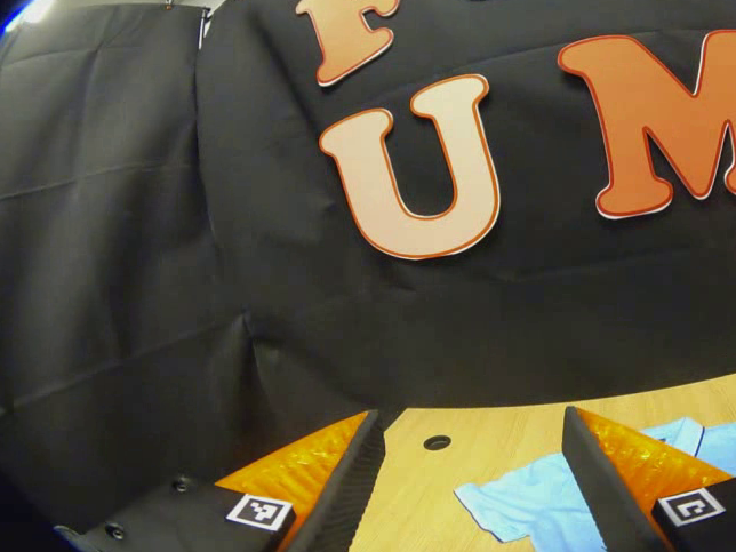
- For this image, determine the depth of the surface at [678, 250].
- about 0.413 m
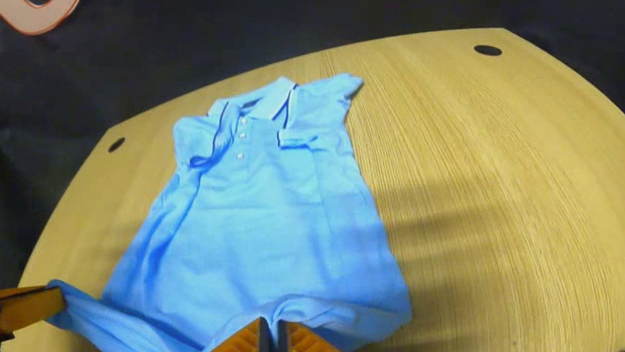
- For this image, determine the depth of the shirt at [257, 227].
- about 0.276 m
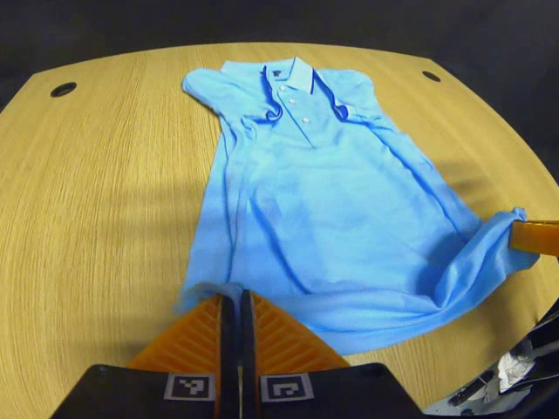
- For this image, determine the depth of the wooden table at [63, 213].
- about 0.240 m
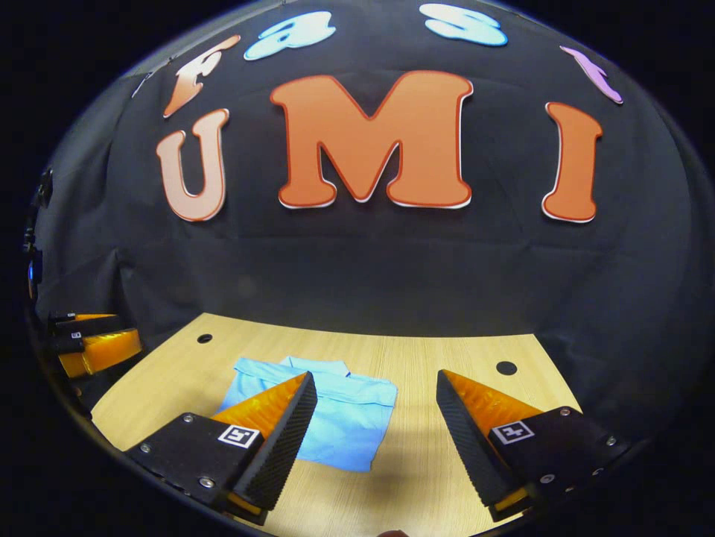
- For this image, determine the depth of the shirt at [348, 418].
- about 0.339 m
